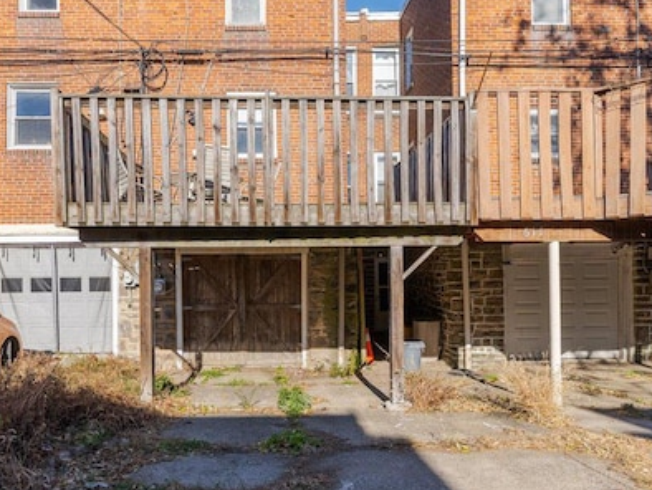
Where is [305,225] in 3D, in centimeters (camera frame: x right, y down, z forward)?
(-26, -22, 661)

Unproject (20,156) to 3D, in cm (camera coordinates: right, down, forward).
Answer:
(-584, -168, 1027)

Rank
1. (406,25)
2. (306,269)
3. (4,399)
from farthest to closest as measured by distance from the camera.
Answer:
(406,25) → (306,269) → (4,399)

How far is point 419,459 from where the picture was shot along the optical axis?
497 centimetres

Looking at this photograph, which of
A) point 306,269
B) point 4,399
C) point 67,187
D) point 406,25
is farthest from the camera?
point 406,25

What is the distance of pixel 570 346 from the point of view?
1037cm

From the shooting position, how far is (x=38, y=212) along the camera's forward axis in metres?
10.1

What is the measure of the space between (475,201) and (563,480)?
3.38m

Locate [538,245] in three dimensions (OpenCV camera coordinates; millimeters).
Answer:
(3865, 35, 10231)

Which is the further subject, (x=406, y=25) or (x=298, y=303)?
(x=406, y=25)

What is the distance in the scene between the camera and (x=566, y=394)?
25.2ft

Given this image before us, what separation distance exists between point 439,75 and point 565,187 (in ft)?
19.0

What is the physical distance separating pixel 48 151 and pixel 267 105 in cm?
582

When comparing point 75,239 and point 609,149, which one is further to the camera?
point 75,239

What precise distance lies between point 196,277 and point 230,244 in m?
3.41

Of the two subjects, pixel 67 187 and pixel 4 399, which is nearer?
pixel 4 399

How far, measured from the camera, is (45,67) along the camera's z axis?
10592 millimetres

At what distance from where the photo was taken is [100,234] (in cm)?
649

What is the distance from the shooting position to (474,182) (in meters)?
6.70

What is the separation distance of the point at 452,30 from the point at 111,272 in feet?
26.2

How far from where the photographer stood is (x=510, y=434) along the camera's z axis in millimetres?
5687

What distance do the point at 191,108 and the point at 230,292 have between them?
12.9 ft

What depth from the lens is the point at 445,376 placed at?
8.91 metres
